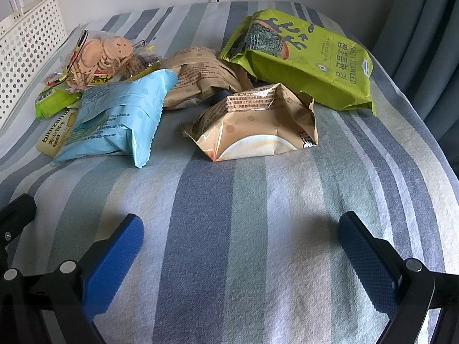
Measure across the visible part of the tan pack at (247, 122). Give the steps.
Actual size ~ 4.6 cm
Endpoints: (242, 91), (254, 157)
Size in the image = sqrt((254 - 242)**2 + (157 - 91)**2) = 67 px
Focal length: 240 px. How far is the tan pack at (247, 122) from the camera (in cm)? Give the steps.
Depth = focal length * actual size / size in the image = 240 * 4.6 / 67 = 16.5 cm
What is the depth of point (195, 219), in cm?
12.1
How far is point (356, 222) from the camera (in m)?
0.095
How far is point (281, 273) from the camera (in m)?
0.102
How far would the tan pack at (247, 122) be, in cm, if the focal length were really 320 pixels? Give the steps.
Depth = focal length * actual size / size in the image = 320 * 4.6 / 67 = 22.0 cm
